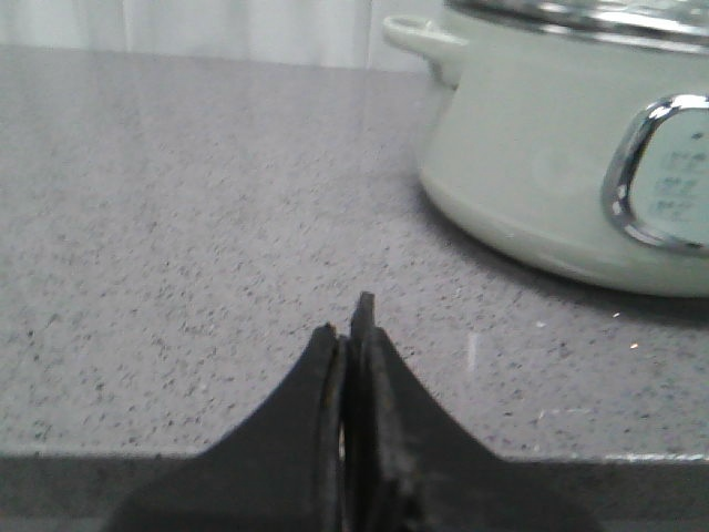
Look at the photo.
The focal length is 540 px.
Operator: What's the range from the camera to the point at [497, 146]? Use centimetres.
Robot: 28 centimetres
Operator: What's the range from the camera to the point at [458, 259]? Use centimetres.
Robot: 32 centimetres
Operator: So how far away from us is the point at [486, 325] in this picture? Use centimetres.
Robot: 27 centimetres
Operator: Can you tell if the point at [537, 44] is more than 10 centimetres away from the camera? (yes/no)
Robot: Yes
